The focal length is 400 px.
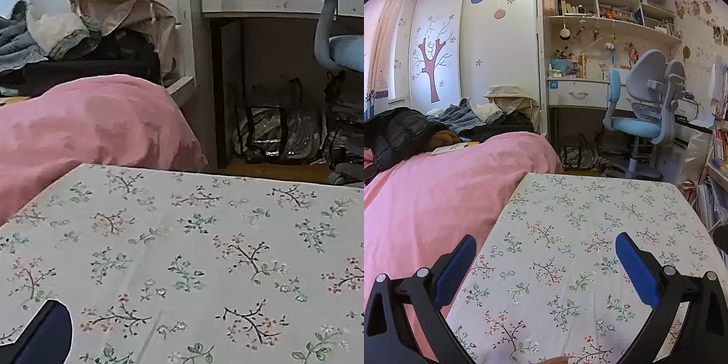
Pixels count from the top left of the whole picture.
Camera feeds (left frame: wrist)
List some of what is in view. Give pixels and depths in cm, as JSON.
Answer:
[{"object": "table", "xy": [233, 262], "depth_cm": 37.5}]

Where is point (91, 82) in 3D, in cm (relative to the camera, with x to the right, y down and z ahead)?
(-19.3, -20.9, 81.7)

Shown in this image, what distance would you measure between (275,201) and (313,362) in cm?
23.1

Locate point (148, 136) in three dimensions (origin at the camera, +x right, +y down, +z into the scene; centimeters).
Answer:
(-6.4, -8.6, 75.3)

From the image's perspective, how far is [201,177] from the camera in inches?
20.79

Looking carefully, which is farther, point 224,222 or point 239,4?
point 239,4

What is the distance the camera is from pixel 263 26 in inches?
63.29

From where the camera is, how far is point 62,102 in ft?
2.362

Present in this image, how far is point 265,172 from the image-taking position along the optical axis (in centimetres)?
146.3

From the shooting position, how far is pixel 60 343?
102mm

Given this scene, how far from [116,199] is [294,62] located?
136.7 cm

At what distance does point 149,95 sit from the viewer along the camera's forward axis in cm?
82.4

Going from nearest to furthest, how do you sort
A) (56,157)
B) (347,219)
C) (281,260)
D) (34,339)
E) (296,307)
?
(34,339)
(296,307)
(281,260)
(347,219)
(56,157)

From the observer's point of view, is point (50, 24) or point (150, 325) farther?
point (50, 24)

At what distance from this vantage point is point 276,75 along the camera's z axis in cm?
168.2

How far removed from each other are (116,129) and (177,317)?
0.455m

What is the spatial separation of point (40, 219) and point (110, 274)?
148 millimetres

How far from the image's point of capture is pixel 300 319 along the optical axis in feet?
0.980
